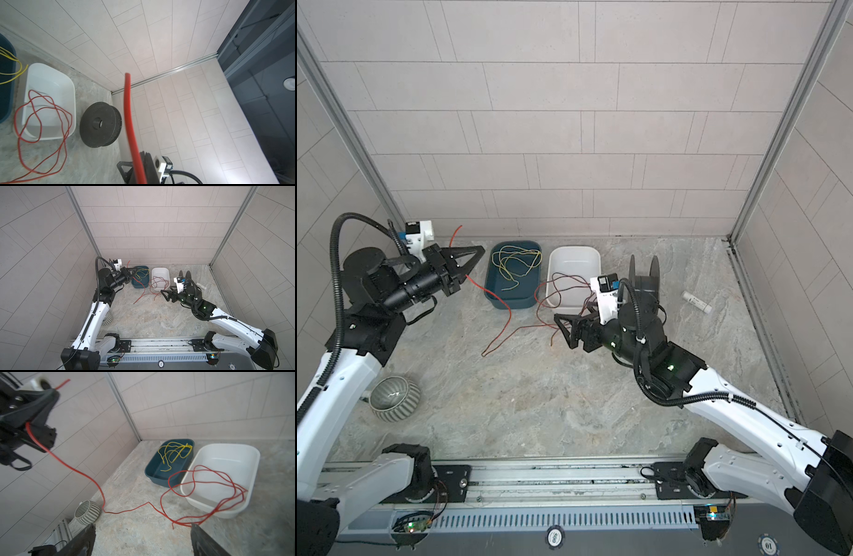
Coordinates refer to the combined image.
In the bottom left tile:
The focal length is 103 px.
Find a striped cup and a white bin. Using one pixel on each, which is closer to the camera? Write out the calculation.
Striped cup: pixel (87, 512), depth ~ 45.2 cm
White bin: pixel (223, 445), depth ~ 37.6 cm
Compare the depths: 37.6 < 45.2
Closer to the camera: white bin
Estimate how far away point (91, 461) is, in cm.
67.0
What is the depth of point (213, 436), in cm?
51.6
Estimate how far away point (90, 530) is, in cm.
8.5
